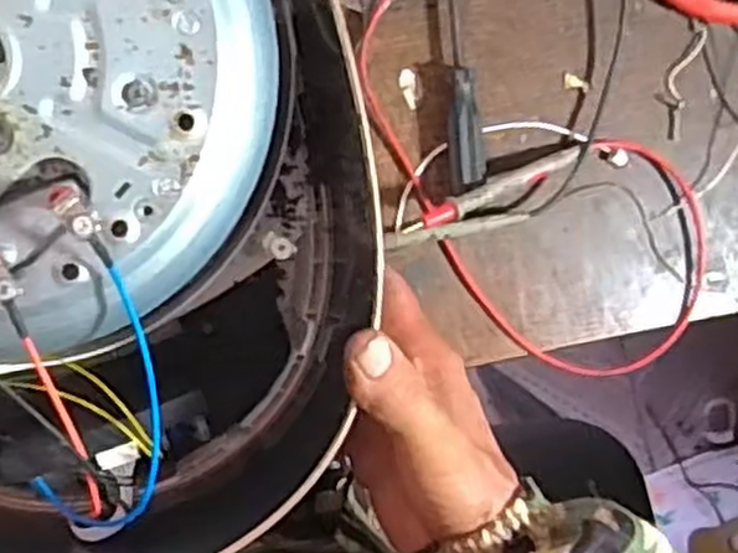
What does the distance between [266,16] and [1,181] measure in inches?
4.48

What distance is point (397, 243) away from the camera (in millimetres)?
493

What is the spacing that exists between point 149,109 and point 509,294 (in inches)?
10.58

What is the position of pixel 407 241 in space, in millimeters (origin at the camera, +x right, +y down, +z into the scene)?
(20, -19, 490)

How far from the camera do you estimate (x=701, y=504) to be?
119.6 centimetres

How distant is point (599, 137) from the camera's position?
0.513 metres

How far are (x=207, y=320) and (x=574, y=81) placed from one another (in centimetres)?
24.4

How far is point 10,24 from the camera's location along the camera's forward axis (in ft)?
0.939

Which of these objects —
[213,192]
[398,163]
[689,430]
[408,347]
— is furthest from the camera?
[689,430]

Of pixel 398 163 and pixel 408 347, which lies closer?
pixel 408 347

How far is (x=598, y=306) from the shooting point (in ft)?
1.703

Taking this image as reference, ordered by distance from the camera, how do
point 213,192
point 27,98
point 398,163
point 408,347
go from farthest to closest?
point 398,163, point 408,347, point 213,192, point 27,98

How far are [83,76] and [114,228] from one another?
0.175 ft

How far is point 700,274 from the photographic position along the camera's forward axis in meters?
0.527

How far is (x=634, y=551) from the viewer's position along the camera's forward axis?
1.180 ft

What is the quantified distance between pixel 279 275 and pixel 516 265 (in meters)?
0.138

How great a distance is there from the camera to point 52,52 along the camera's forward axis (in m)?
0.292

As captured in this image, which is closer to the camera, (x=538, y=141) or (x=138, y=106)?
(x=138, y=106)

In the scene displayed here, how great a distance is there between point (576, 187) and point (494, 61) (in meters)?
0.084

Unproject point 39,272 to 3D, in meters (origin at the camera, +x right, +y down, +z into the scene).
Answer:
(-0.116, -0.002, 0.303)

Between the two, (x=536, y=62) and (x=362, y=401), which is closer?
(x=362, y=401)

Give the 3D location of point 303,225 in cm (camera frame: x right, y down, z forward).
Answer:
(-3.3, -2.5, 43.7)

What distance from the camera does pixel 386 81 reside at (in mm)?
489
